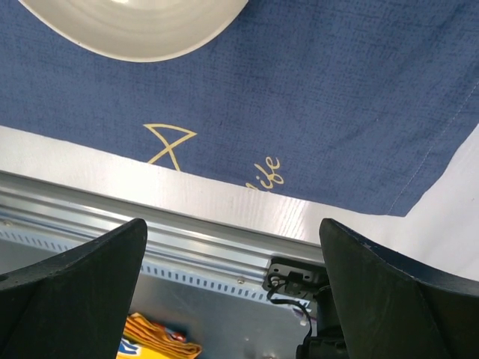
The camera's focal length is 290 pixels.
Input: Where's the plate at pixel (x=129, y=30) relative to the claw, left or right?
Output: Left.
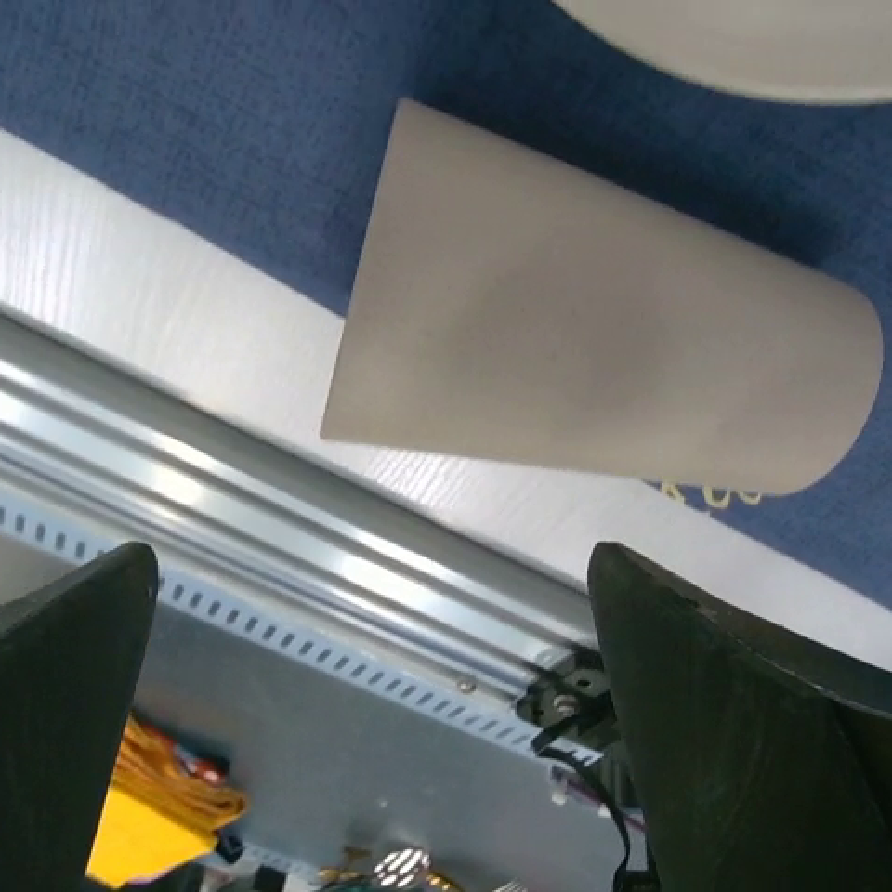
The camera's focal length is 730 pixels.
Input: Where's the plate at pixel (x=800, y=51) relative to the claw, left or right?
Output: Right.
